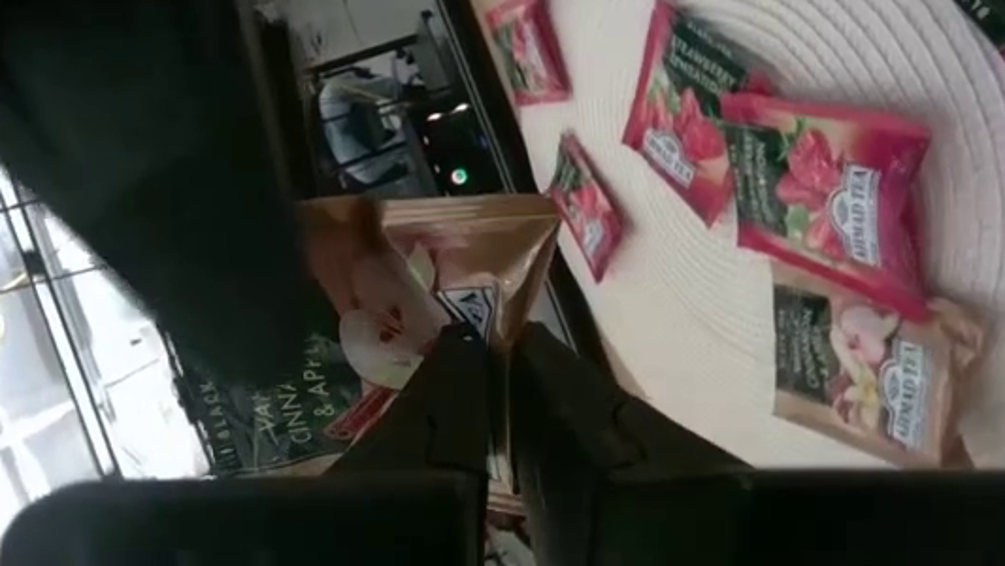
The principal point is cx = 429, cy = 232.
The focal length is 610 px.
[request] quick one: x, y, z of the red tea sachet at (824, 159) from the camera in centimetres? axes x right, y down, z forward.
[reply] [12.6, -2.4, 19.3]
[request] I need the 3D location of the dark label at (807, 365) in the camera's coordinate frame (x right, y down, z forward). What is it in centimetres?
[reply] [14.8, 5.1, 23.6]
